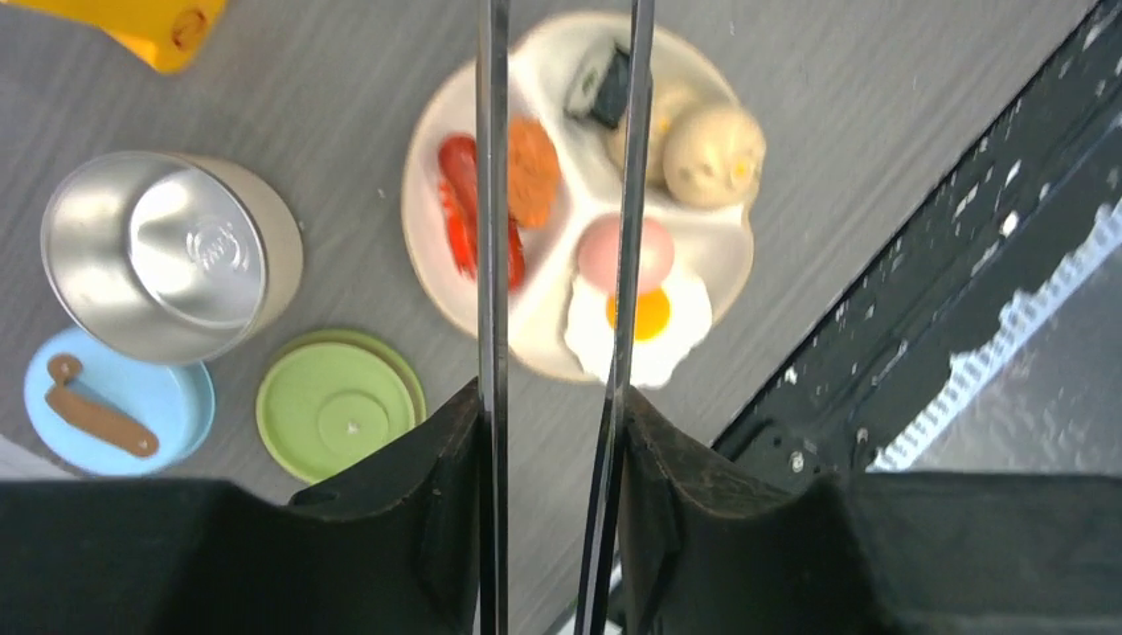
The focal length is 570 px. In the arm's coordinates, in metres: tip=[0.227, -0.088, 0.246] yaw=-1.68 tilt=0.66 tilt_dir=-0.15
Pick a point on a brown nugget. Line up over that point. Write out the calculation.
Brown nugget: at (533, 166)
Going straight down, the gripper lands at: (546, 280)
Offset right in the image ≈ -0.007 m
Offset up in the image ≈ 0.066 m
Image right, in the arm's axes = (cos(yaw), sin(yaw)) = (cos(-1.68), sin(-1.68)) = (-0.109, -0.994)
Image up, in the arm's axes = (-sin(yaw), cos(yaw)) = (0.994, -0.109)
Move = offset right × image right + offset up × image up = -0.007 × (-0.109, -0.994) + 0.066 × (0.994, -0.109) = (0.066, 0.000) m
Target = tip + move = (0.227, -0.088) + (0.066, 0.000) = (0.293, -0.088) m
Length of the move = √(0.066² + 0.000²) = 0.066 m
Lined up before the move (within 0.02 m)? 0.066 ≥ 0.02, so no
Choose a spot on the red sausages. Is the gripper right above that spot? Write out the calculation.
Red sausages: at (459, 199)
Going straight down, the gripper lands at: (546, 280)
Offset right in the image ≈ -0.050 m
Offset up in the image ≈ 0.049 m
Image right, in the arm's axes = (cos(yaw), sin(yaw)) = (cos(-1.68), sin(-1.68)) = (-0.109, -0.994)
Image up, in the arm's axes = (-sin(yaw), cos(yaw)) = (0.994, -0.109)
Move = offset right × image right + offset up × image up = -0.050 × (-0.109, -0.994) + 0.049 × (0.994, -0.109) = (0.054, 0.044) m
Target = tip + move = (0.227, -0.088) + (0.054, 0.044) = (0.281, -0.044) m
Length of the move = √(0.054² + 0.044²) = 0.070 m
Lined up (within 0.02 m)? 0.070 ≥ 0.02, so no
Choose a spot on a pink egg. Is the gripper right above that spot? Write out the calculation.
Pink egg: at (596, 252)
Going straight down, the gripper lands at: (546, 280)
Offset right in the image ≈ 0.027 m
Offset up in the image ≈ 0.019 m
Image right, in the arm's axes = (cos(yaw), sin(yaw)) = (cos(-1.68), sin(-1.68)) = (-0.109, -0.994)
Image up, in the arm's axes = (-sin(yaw), cos(yaw)) = (0.994, -0.109)
Move = offset right × image right + offset up × image up = 0.027 × (-0.109, -0.994) + 0.019 × (0.994, -0.109) = (0.016, -0.029) m
Target = tip + move = (0.227, -0.088) + (0.016, -0.029) = (0.243, -0.117) m
Length of the move = √(0.016² + (-0.029)²) = 0.033 m
Lined up (within 0.02 m)? 0.033 ≥ 0.02, so no
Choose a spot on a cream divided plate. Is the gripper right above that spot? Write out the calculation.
Cream divided plate: at (421, 238)
Going straight down, the gripper lands at: (546, 280)
Offset right in the image ≈ -0.075 m
Offset up in the image ≈ 0.025 m
Image right, in the arm's axes = (cos(yaw), sin(yaw)) = (cos(-1.68), sin(-1.68)) = (-0.109, -0.994)
Image up, in the arm's axes = (-sin(yaw), cos(yaw)) = (0.994, -0.109)
Move = offset right × image right + offset up × image up = -0.075 × (-0.109, -0.994) + 0.025 × (0.994, -0.109) = (0.033, 0.072) m
Target = tip + move = (0.227, -0.088) + (0.033, 0.072) = (0.260, -0.016) m
Length of the move = √(0.033² + 0.072²) = 0.079 m
Lined up (within 0.02 m)? 0.079 ≥ 0.02, so no
